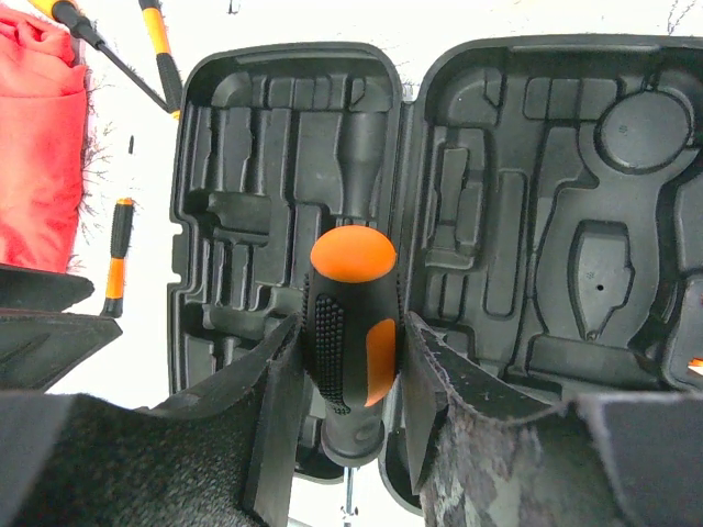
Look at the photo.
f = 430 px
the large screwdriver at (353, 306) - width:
27mm
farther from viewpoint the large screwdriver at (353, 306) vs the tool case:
the tool case
